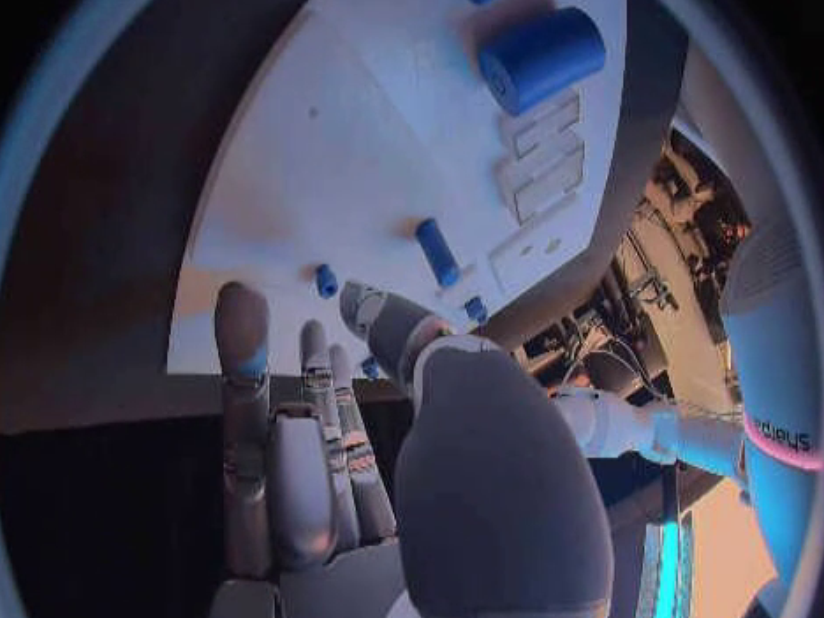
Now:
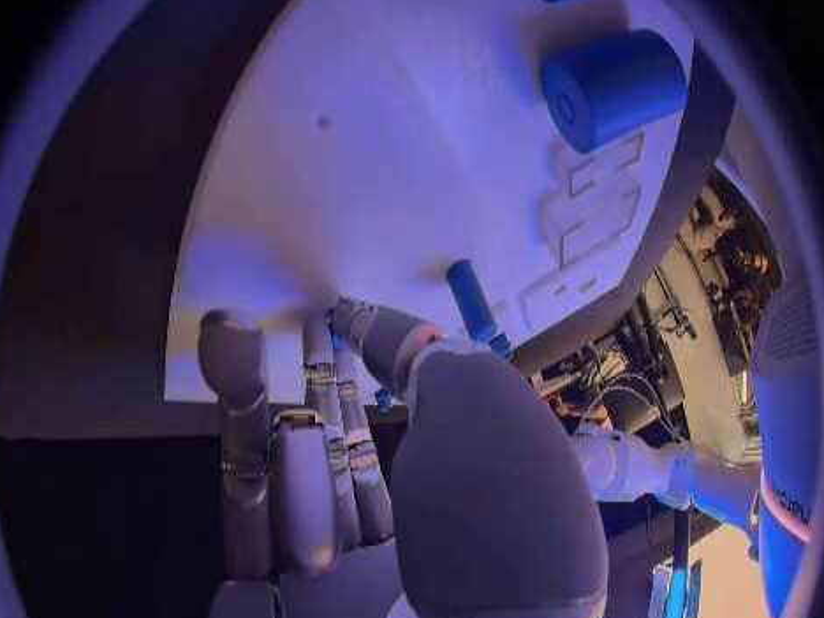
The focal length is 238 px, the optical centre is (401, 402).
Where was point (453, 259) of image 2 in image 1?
[420, 219]
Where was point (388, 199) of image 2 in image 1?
[364, 171]
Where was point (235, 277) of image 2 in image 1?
[240, 241]
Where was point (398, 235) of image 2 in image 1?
[374, 201]
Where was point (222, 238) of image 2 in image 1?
[233, 206]
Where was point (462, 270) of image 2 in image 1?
[429, 228]
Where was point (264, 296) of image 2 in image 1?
[264, 259]
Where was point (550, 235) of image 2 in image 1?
[506, 194]
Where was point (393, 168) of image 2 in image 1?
[367, 146]
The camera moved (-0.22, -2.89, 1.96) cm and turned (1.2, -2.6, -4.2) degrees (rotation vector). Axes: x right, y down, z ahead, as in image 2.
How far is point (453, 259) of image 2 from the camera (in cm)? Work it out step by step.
Same point in image 1: (420, 219)
Lens distortion: too large to triangulate
Estimated depth ≈ 13.4 cm
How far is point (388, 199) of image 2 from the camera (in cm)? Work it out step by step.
Same point in image 1: (364, 171)
Lens distortion: too large to triangulate
Estimated depth ≈ 8.7 cm
